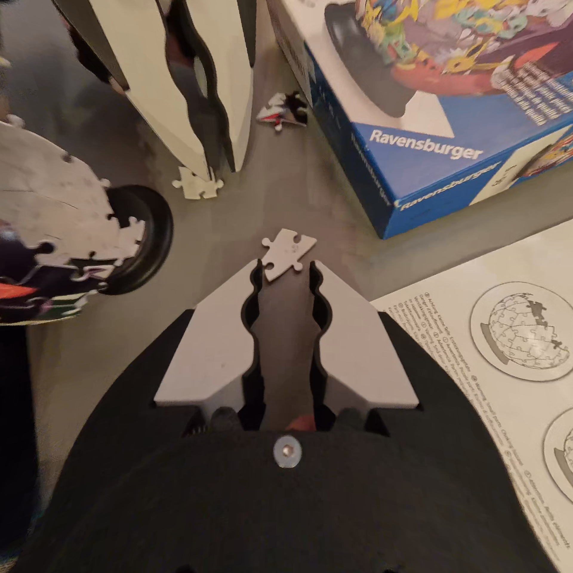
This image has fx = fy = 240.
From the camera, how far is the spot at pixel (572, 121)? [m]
About 0.094 m
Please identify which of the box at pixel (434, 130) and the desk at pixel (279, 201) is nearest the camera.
The box
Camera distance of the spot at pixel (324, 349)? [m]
About 0.078 m
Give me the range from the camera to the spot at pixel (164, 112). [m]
About 0.128 m
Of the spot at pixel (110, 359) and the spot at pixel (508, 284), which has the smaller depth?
The spot at pixel (508, 284)
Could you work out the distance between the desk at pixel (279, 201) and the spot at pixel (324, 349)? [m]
About 0.124 m
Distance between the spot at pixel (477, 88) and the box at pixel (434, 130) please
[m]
About 0.025 m
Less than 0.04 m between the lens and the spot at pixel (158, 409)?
No
